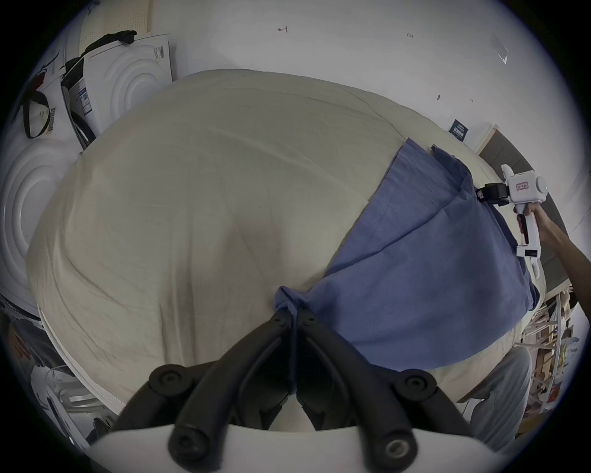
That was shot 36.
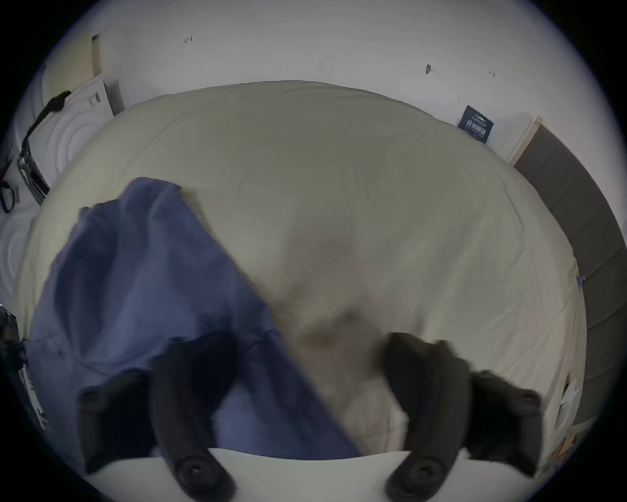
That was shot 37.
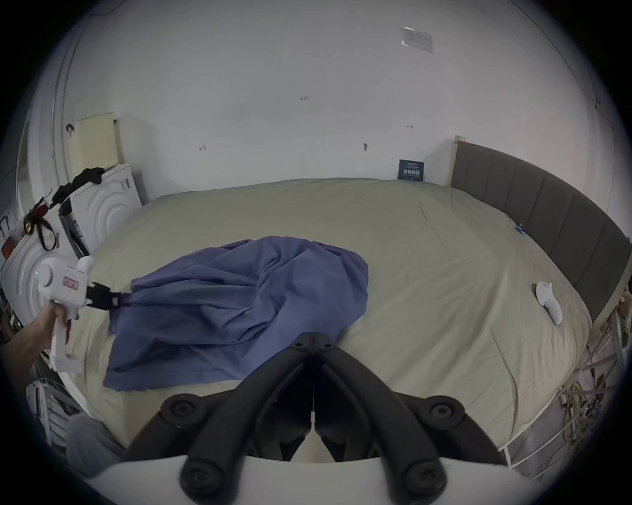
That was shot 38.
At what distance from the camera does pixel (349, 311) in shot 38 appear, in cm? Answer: around 25.2 cm
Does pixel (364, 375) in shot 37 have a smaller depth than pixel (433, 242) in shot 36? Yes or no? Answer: yes
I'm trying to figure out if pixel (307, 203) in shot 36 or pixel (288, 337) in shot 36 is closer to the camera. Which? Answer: pixel (288, 337) in shot 36
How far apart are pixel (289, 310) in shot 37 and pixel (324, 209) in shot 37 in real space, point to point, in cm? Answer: around 8.1 cm
